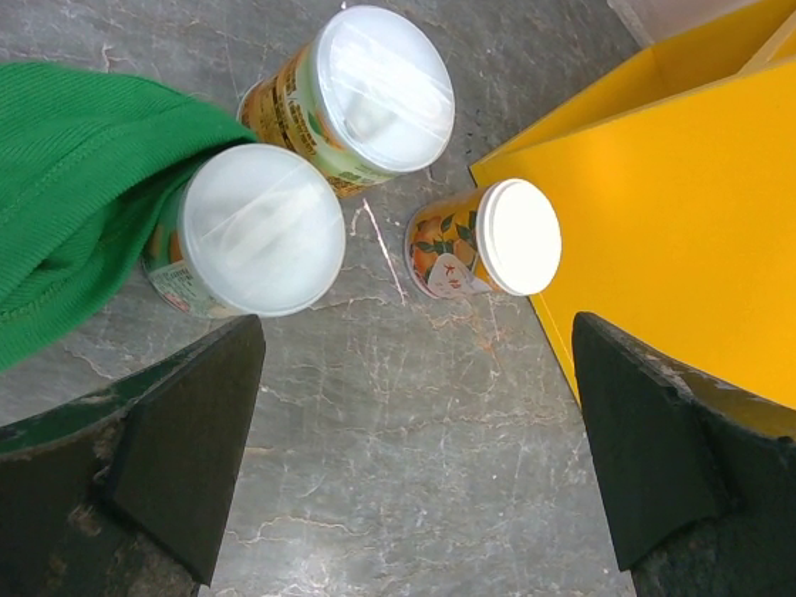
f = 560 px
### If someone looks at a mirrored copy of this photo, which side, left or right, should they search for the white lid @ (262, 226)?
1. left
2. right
2.

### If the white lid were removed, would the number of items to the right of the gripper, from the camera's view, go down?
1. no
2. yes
1.

